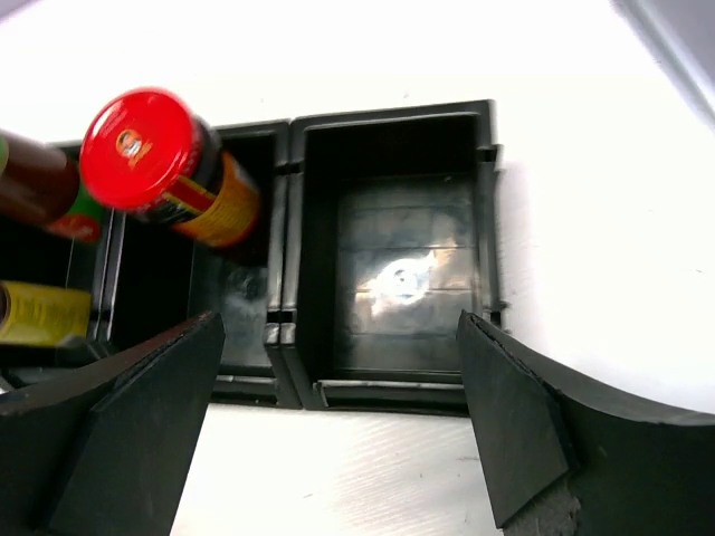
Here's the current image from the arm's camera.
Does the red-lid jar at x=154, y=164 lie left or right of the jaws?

left

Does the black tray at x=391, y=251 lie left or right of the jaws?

right

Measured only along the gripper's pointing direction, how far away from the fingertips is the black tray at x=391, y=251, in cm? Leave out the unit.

13.3

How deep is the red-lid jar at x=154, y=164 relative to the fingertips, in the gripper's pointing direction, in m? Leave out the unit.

0.095

